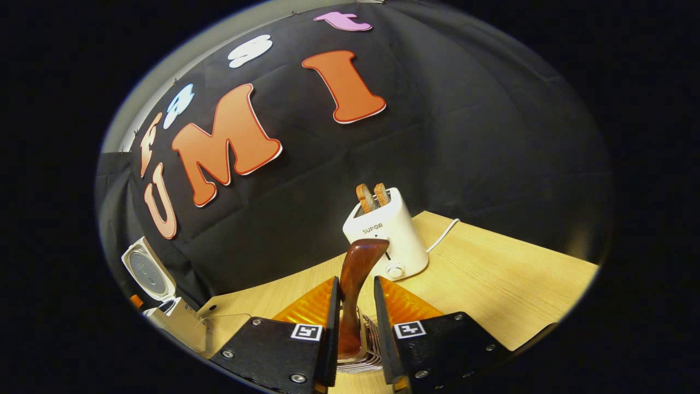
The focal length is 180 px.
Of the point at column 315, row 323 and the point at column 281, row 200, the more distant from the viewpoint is the point at column 281, row 200.
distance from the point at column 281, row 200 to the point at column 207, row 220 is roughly 233 mm
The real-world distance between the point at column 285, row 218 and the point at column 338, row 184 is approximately 160 mm.
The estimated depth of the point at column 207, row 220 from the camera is 356 mm.
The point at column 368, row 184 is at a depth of 423 mm.
